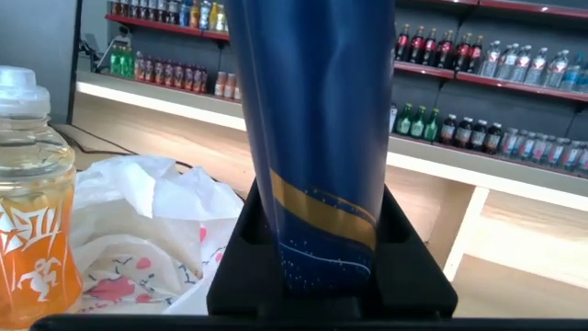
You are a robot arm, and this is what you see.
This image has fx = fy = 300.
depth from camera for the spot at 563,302 Approximately 421 millimetres.
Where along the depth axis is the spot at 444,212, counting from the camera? Approximately 466 millimetres.
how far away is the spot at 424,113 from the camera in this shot Approximately 1650 millimetres.
